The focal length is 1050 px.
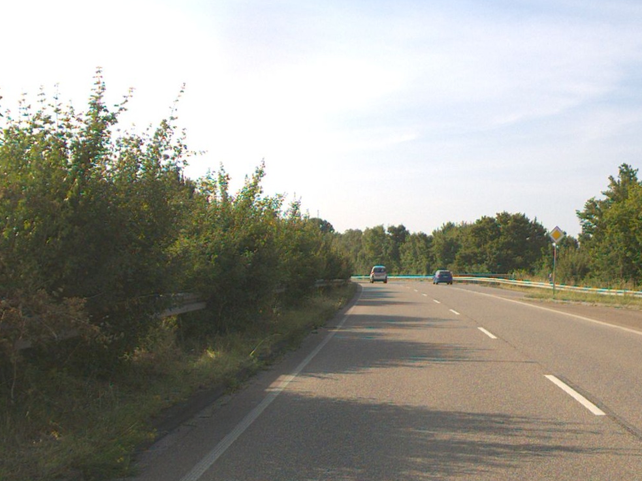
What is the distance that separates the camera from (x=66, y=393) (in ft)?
32.7

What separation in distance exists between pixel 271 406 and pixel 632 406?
155 inches

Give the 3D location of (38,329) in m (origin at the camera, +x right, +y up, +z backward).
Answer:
(-2.30, -0.70, -8.93)

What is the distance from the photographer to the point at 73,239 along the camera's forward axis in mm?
9974

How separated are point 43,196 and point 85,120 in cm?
148

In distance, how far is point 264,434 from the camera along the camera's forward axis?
377 inches

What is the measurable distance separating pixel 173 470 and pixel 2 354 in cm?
201

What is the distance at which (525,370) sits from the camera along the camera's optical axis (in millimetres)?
15153

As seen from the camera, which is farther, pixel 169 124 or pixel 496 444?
pixel 169 124

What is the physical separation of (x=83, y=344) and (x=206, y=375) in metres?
2.04

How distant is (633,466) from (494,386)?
207 inches

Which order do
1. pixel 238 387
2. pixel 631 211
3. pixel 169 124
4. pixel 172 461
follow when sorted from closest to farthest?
pixel 172 461 < pixel 169 124 < pixel 238 387 < pixel 631 211

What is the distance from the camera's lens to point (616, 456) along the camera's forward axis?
8258 millimetres

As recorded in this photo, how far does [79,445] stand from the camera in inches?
310

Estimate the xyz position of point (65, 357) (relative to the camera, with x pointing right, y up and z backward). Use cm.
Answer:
(-246, -108, -1051)

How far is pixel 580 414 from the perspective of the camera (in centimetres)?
1072

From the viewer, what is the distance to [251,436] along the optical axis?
9494 mm

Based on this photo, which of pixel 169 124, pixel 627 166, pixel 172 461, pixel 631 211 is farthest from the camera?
pixel 627 166

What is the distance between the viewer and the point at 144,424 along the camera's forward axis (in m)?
8.72

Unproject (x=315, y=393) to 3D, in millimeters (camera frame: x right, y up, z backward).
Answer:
(-62, -1727, -12517)

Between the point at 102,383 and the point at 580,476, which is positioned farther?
the point at 102,383

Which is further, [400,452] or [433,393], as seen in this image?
[433,393]

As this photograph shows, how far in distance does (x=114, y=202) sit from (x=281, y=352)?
319 inches
